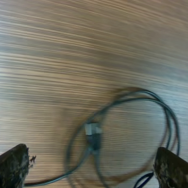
Fingertips to the coil near (93, 129), what's the distance?
[1] 183 millimeters
[2] 86 millimeters
[2]
